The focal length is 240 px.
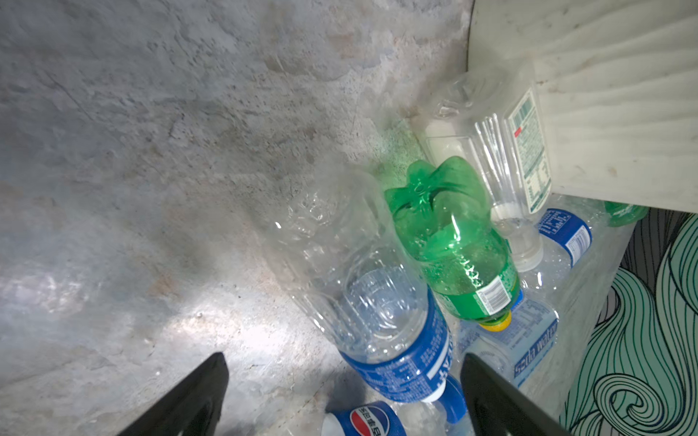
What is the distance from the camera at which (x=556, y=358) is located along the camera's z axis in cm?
45.4

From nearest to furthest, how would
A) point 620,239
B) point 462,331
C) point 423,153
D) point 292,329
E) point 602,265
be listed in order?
1. point 292,329
2. point 423,153
3. point 462,331
4. point 602,265
5. point 620,239

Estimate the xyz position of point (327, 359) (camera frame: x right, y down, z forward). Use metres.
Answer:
(-0.012, 0.090, 0.175)

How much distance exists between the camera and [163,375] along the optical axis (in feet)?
0.402

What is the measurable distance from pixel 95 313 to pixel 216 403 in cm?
6.9

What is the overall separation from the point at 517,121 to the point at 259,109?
0.138m

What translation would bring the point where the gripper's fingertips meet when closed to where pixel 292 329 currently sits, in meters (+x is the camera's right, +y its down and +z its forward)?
(-0.032, 0.012, 0.061)

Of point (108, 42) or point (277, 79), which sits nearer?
point (108, 42)

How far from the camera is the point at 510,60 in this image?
0.161m

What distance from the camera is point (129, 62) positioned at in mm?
96

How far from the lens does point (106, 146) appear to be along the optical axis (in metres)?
0.097

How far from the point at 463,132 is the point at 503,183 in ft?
0.136

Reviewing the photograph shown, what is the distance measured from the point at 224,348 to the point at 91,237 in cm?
7.9

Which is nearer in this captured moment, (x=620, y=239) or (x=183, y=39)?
(x=183, y=39)

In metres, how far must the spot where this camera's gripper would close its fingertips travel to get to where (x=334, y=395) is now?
0.115

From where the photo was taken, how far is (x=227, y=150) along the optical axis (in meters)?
0.119

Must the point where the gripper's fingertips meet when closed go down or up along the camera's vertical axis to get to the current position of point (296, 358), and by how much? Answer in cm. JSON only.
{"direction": "down", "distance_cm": 3.1}

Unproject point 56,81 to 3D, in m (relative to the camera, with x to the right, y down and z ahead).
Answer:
(-0.102, -0.048, 0.087)

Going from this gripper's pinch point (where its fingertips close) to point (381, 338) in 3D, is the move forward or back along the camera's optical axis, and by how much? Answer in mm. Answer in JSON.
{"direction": "forward", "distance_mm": 23}

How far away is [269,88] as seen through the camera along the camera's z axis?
4.84 inches

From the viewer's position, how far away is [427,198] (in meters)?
0.136

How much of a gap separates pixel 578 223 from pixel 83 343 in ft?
1.228

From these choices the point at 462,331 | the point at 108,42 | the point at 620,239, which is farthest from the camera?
the point at 620,239

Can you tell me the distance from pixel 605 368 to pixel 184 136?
89.3 centimetres

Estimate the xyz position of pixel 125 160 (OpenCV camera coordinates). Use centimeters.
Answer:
(-9.0, -2.5, 10.0)

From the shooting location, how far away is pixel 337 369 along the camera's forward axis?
18.2 centimetres

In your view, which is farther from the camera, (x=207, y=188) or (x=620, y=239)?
(x=620, y=239)
